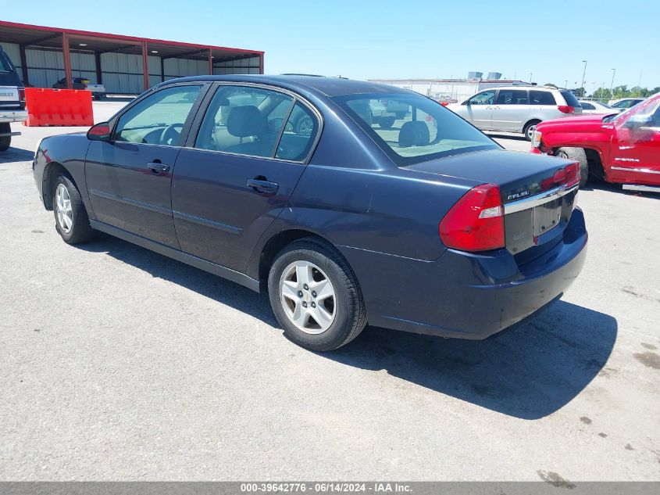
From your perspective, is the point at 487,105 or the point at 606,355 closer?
the point at 606,355

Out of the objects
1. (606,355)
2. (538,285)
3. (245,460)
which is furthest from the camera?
(606,355)

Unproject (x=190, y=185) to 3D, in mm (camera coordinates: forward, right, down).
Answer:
(3936, -1010, -446)

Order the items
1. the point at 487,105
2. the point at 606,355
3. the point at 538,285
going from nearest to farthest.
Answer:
the point at 538,285 → the point at 606,355 → the point at 487,105

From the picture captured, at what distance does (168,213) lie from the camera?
4.17 metres

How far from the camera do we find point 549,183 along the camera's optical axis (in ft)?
10.5

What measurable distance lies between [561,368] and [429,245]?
1310 millimetres

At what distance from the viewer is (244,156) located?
3.68 m

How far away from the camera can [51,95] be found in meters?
16.9

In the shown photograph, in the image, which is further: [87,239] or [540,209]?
[87,239]

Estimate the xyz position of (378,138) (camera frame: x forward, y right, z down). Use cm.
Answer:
(326, 29, -65)

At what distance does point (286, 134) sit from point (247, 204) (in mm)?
520

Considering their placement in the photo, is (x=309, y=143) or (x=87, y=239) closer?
(x=309, y=143)

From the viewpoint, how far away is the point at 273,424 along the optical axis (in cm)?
275

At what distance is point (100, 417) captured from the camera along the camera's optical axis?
277cm

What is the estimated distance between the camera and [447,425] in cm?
278

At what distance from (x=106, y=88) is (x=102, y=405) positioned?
51.8 m

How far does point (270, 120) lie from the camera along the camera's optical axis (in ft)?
12.0

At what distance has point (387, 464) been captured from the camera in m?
2.48

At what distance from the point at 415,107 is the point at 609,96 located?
76.7m

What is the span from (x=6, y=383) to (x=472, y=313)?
8.45 feet

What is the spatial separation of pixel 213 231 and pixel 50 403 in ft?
4.95

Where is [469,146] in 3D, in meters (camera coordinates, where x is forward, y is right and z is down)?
(3.72, 0.95, -0.69)
